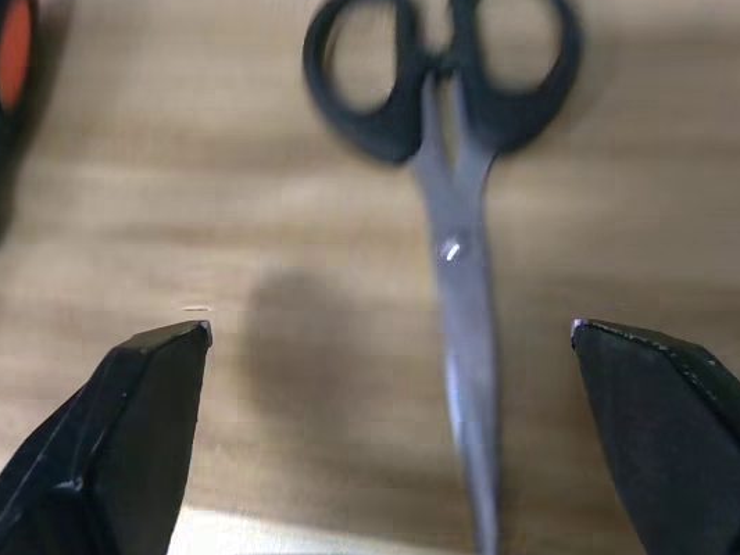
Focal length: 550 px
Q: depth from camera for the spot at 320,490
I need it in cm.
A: 10.9 centimeters
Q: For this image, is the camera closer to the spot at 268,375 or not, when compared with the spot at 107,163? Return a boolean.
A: true
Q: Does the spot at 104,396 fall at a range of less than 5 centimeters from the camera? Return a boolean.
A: false
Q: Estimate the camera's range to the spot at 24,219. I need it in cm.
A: 13.8 centimeters
